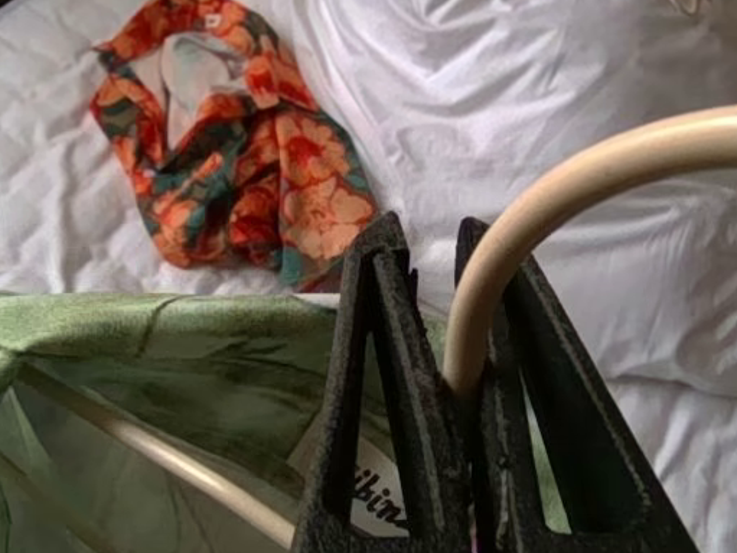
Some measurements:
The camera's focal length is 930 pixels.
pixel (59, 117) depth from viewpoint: 1075 millimetres
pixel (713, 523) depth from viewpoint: 936 millimetres
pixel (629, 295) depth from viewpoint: 955 millimetres
